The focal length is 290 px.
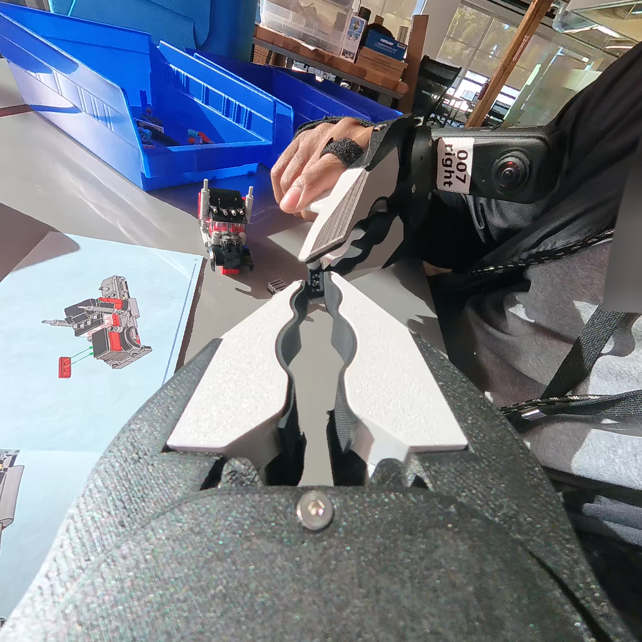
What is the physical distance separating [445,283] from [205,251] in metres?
0.302

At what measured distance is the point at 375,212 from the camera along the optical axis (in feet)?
0.708

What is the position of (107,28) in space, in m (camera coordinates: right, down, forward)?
(-0.316, -0.433, 0.413)

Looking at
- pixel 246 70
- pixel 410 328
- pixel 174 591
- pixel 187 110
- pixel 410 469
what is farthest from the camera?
pixel 246 70

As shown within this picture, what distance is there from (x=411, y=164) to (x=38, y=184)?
0.358 meters

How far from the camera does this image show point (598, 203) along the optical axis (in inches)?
9.71

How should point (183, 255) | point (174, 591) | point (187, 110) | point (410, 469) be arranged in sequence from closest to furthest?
point (174, 591) < point (410, 469) < point (183, 255) < point (187, 110)

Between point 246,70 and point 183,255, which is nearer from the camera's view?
point 183,255

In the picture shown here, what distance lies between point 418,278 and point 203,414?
366 millimetres

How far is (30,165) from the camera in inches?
11.92

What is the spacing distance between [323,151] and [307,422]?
0.615ft

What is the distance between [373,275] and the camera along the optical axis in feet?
1.187

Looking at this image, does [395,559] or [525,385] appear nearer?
[395,559]

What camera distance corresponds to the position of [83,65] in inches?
10.48

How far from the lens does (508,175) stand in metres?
0.197

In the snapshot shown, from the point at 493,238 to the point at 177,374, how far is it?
0.388 meters

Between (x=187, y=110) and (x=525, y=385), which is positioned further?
(x=187, y=110)

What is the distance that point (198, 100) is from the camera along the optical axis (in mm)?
458

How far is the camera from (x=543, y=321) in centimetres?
27.6

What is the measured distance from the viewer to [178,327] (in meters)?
0.223

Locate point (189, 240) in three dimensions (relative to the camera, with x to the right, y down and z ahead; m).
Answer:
(-0.136, -0.084, 0.299)

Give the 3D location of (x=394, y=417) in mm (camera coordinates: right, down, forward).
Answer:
(17, 23, 71)

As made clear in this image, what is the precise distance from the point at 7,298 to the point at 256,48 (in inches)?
117.35
